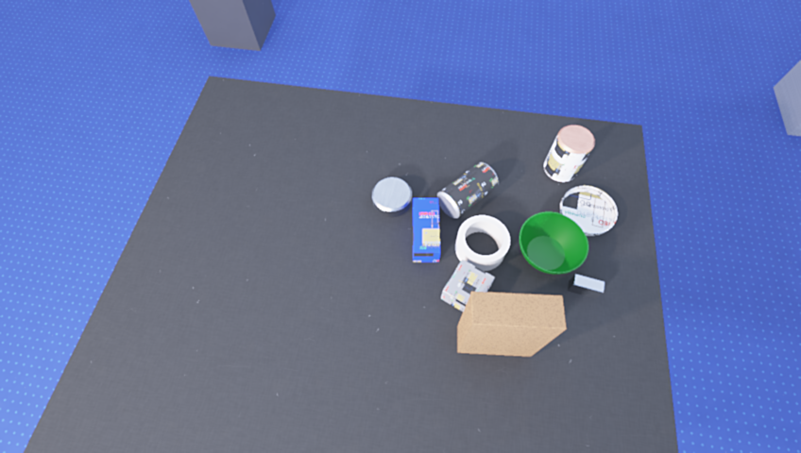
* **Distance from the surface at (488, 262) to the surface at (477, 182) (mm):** 171 millimeters
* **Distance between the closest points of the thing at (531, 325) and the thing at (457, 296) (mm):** 18 millimeters
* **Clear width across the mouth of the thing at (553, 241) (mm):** 127 millimeters
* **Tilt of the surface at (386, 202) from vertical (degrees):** 89 degrees
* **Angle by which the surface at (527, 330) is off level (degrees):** 89 degrees
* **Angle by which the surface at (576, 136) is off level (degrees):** 0 degrees
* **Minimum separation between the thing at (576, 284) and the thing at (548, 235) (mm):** 9 millimeters
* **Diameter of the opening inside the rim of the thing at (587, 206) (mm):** 112 millimeters
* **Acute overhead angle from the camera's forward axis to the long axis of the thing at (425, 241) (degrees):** 2 degrees
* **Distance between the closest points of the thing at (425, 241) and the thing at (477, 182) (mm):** 7 millimeters
